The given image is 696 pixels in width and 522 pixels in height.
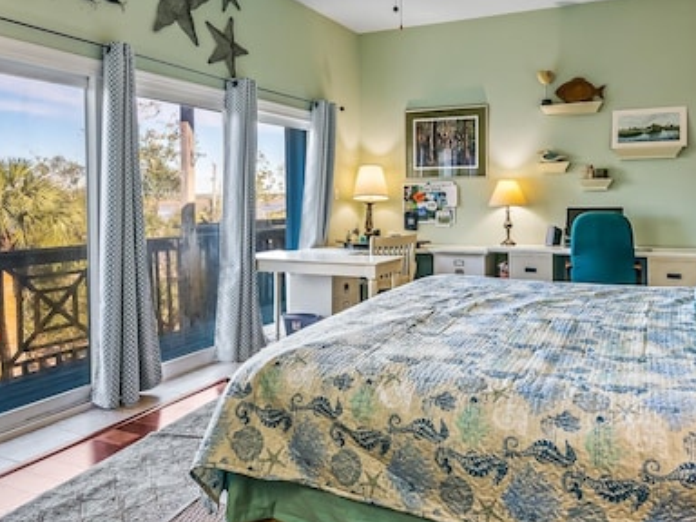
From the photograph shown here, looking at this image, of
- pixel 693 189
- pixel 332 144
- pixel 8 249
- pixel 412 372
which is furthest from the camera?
pixel 332 144

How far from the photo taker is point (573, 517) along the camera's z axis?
132 cm

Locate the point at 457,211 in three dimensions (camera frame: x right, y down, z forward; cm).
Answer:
(102, -47, 518)

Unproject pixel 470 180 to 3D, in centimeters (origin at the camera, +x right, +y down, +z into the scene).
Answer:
(112, -74, 510)

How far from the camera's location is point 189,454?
2.75m

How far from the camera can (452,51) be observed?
5.04 m

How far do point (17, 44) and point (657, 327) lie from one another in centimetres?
307

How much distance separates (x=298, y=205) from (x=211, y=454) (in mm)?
3527

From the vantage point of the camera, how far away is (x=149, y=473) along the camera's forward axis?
8.48 ft

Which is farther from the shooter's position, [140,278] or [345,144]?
[345,144]

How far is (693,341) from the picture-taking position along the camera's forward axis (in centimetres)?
180

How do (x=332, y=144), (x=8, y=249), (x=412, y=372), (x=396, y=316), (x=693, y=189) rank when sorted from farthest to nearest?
(x=332, y=144) > (x=693, y=189) > (x=8, y=249) > (x=396, y=316) > (x=412, y=372)

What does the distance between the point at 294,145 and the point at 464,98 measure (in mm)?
1604

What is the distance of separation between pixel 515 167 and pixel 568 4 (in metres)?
1.43

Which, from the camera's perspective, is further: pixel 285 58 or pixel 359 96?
pixel 359 96

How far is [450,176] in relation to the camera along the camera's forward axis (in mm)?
5176

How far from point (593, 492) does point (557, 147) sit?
3920mm

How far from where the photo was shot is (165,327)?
4.03 meters

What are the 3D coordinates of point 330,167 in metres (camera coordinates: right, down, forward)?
(-0.14, -0.83, 5.02)

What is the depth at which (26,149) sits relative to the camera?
309cm

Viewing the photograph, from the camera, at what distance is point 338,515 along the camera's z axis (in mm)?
1586

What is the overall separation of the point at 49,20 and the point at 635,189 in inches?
165
